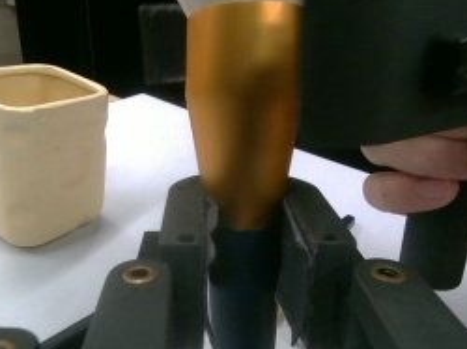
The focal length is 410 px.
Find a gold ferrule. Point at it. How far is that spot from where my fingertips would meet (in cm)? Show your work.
Where the fingertips would meet: at (236, 212), depth ≈ 11.4 cm
Gold ferrule: at (241, 75), depth ≈ 7.0 cm
Ahead = object depth - fingertip depth = 7.0 - 11.4 = -4.4 cm
Right of the fingertips ≈ -0.3 cm
Down from the fingertips ≈ -2.6 cm
Straight-line distance = √(ahead² + right² + down²) = √((-4.4)² + (-0.3)² + (-2.6)²) = 5.1 cm
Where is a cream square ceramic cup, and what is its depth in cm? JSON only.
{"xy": [19, 180], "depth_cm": 25.6}
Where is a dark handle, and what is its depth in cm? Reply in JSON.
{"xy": [439, 230], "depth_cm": 16.4}
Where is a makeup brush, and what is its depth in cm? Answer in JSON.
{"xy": [254, 122], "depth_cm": 7.3}
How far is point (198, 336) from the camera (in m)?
0.070
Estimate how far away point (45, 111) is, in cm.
24.2
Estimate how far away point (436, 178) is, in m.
0.147
